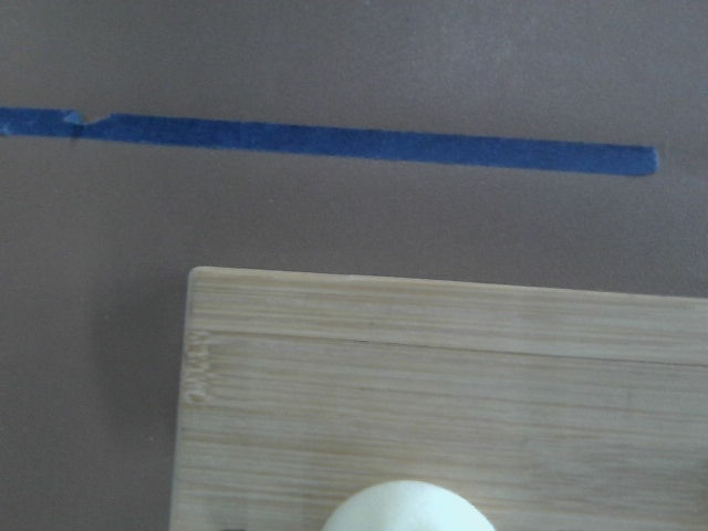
**Which is more close to camera, the point at <247, 118> or the point at <658, 382>?**
point at <658, 382>

**What's the camera's distance to the point at <684, 141>, in inches?**
7

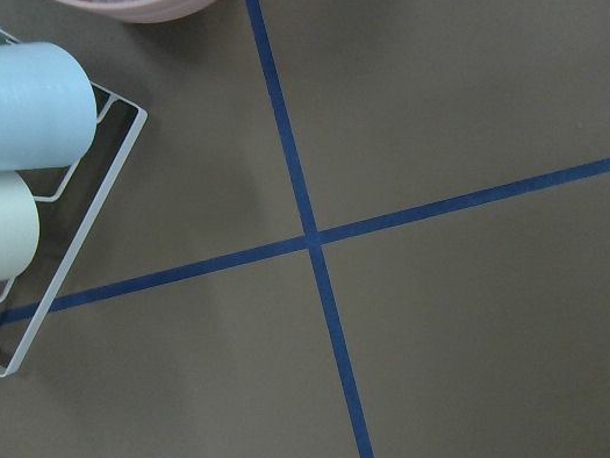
**What's the camera's distance to the point at <329, 224>, in inches?**
16

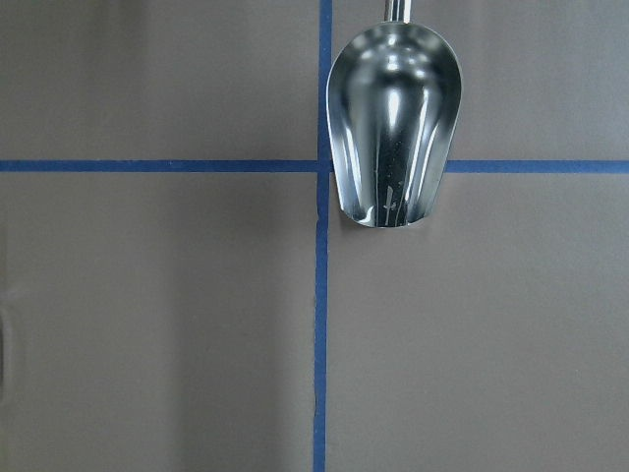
**What's the camera's distance to the point at <453, 246>, in inches?**
14

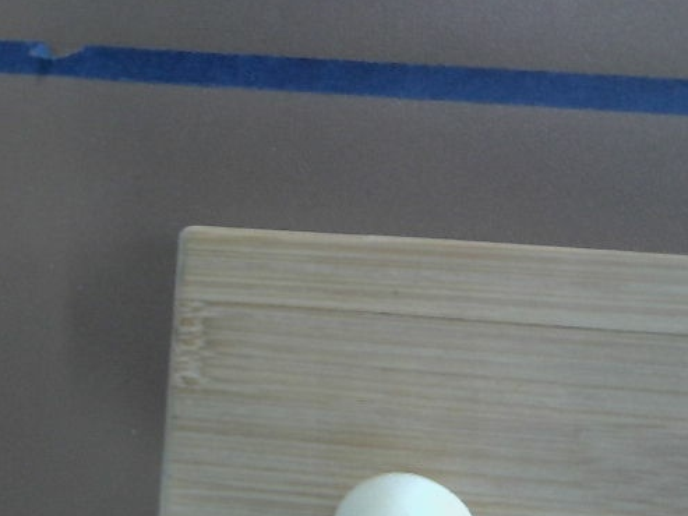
**What's the camera's distance to the point at <62, 221>, in inches?**
8

